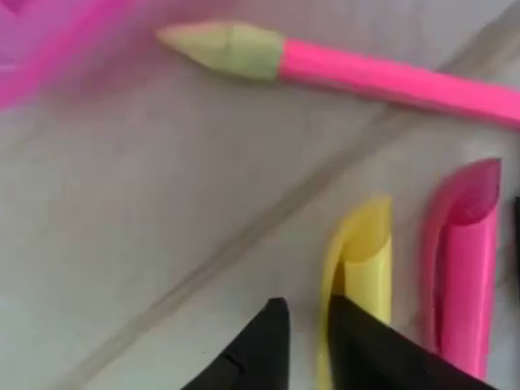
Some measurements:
If my eyes are on the yellow marker at (358, 273) and I'm where the camera is, should I glance right or left to spot the pink marker at (462, 263)?
Right

A hand sweeping in sideways from the left side of the frame would come level with which one first, the pink marker at (462, 263) or the yellow marker at (358, 273)?
The yellow marker

